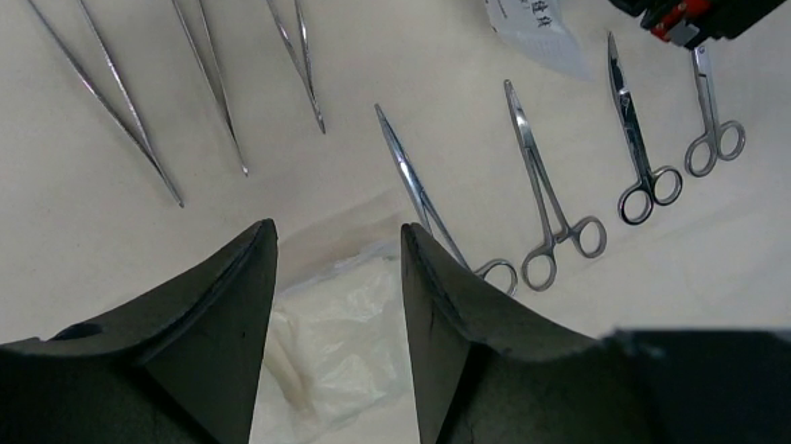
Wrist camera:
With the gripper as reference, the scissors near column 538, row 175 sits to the right.
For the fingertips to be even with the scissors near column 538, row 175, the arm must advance 0.129 metres.
